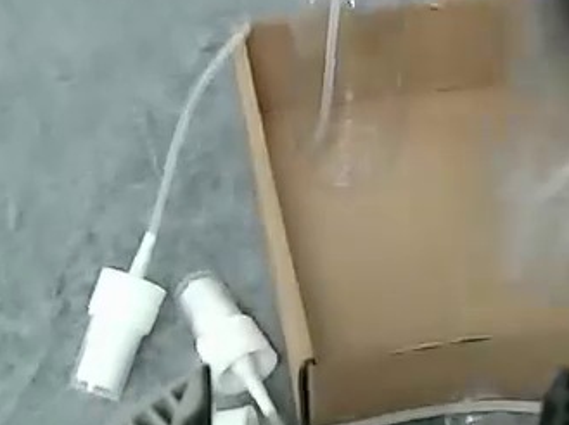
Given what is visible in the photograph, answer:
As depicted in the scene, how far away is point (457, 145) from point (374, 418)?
0.498 ft

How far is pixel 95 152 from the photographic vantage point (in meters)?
0.371

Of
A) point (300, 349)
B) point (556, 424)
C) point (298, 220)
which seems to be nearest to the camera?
point (556, 424)

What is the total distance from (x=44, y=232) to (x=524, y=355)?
20.6 centimetres

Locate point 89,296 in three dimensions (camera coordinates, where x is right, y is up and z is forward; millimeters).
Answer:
(-78, -34, 312)

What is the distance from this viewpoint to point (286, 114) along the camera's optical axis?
371 millimetres

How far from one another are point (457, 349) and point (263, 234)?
116 mm

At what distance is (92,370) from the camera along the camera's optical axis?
0.906 feet

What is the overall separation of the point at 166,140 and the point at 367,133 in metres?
0.096

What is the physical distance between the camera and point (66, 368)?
29.0cm

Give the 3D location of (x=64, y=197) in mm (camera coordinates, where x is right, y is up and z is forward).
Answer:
(-98, 6, 351)

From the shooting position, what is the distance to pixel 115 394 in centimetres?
27.6

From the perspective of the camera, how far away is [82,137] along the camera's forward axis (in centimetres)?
37.9

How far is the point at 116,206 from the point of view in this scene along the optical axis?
34.6 cm

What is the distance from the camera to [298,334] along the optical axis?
238 millimetres

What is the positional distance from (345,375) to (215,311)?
0.214 ft

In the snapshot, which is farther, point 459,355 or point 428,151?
point 428,151

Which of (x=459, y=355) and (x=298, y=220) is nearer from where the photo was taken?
(x=459, y=355)

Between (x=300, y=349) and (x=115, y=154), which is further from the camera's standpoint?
(x=115, y=154)

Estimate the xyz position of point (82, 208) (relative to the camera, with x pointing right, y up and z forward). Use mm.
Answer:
(-89, 2, 346)

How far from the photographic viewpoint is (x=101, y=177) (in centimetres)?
36.0

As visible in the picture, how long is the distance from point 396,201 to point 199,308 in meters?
0.107

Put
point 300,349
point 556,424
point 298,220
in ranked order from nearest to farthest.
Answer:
point 556,424 → point 300,349 → point 298,220
